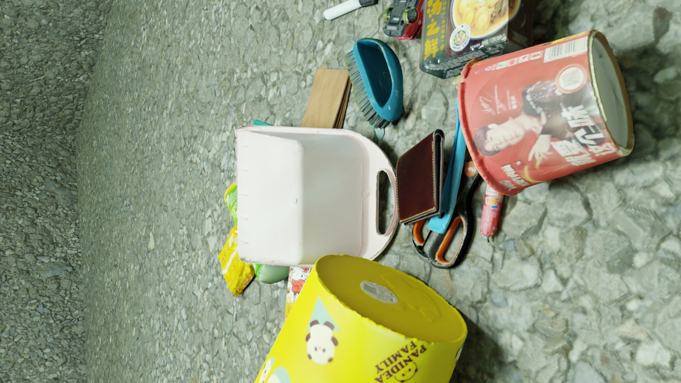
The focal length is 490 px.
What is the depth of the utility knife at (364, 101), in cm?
73.8
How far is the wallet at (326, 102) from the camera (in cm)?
81.5
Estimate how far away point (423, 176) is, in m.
0.584
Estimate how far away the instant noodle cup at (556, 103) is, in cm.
43.7
